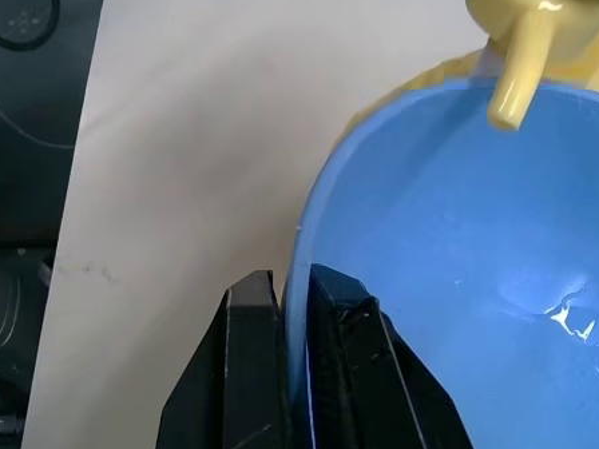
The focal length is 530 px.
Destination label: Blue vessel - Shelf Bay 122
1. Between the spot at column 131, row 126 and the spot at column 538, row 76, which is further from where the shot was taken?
The spot at column 131, row 126 is deeper.
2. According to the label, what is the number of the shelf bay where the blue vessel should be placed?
The blue vessel should be placed in shelf bay 122.
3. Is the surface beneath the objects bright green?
No, it is pale.
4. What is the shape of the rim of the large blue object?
The rim is curved, like part of a circle.
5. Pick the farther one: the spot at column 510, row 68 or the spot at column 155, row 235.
That would be the spot at column 155, row 235.
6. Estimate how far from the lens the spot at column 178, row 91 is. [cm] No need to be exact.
Estimated at 35 cm.
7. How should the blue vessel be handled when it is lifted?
Grip the rim firmly and keep it level.
